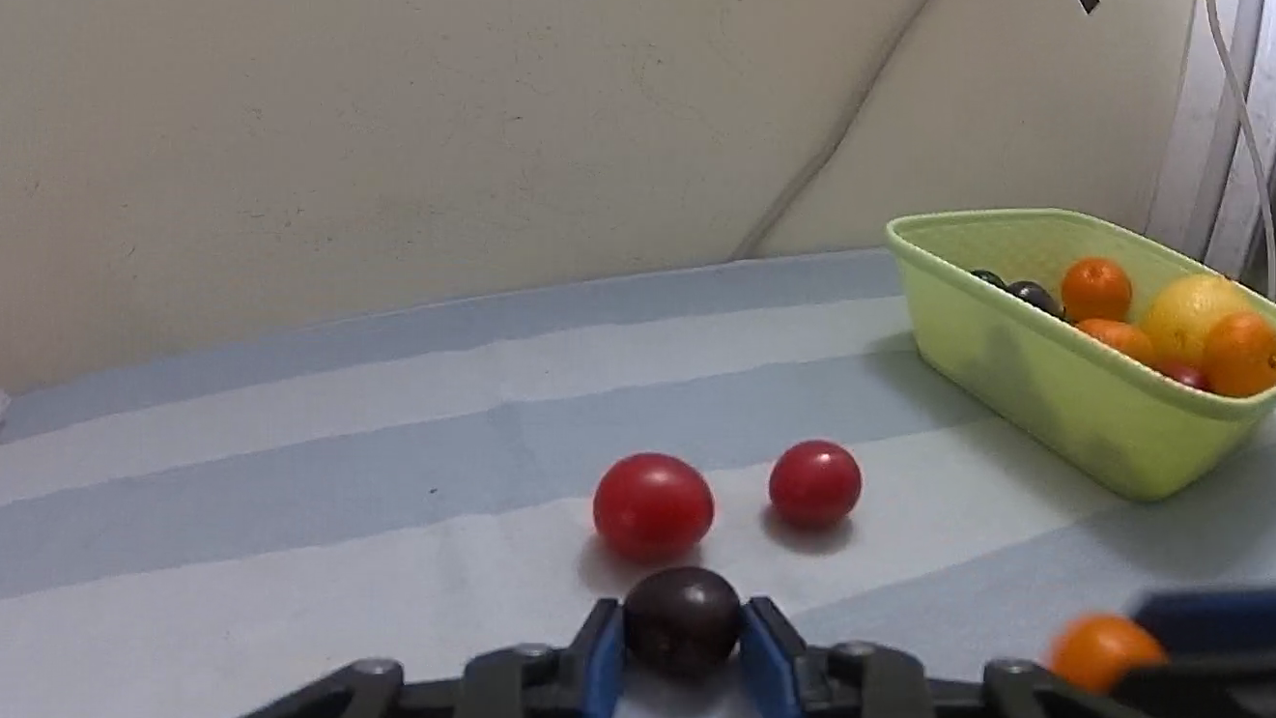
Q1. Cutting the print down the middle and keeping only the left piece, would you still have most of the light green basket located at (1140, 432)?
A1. no

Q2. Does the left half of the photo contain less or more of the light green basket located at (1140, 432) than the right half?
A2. less

